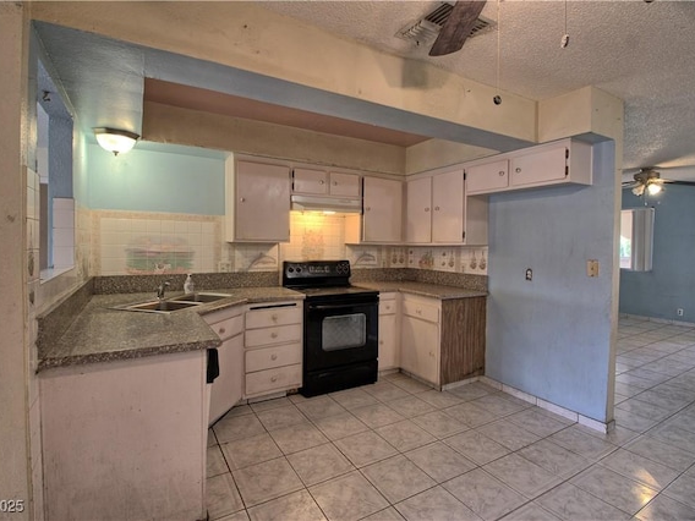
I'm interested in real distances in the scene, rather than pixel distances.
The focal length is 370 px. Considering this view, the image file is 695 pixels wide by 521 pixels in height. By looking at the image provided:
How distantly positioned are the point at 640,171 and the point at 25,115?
245 inches

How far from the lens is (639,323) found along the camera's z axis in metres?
6.37

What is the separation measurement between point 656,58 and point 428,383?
2.91m

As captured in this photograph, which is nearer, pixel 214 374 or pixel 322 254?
pixel 214 374

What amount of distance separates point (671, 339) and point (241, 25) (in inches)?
265

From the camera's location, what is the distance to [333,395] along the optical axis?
3.30 meters

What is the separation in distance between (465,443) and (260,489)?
1.39 m

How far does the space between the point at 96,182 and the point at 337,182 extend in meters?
2.08

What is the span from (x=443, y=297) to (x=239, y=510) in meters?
2.25

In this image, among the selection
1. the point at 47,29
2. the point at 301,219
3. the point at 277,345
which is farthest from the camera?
the point at 301,219

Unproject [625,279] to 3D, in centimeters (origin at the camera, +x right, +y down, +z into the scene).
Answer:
(515, 35, 683)

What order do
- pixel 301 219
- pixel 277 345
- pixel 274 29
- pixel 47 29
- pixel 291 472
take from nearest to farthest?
pixel 47 29 < pixel 274 29 < pixel 291 472 < pixel 277 345 < pixel 301 219

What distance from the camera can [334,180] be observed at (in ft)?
12.2

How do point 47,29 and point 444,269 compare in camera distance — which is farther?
point 444,269

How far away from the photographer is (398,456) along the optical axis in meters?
2.36

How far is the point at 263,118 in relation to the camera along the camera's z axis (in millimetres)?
3230

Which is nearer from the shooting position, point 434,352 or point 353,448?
point 353,448

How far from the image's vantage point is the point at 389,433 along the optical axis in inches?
105

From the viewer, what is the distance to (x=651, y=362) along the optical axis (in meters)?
4.36

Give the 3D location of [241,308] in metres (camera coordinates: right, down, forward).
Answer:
(-0.86, 0.39, 2.99)

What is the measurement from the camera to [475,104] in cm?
242

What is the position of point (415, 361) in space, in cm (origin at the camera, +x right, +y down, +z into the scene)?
(68, 101, 368)

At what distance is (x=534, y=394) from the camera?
3250 mm
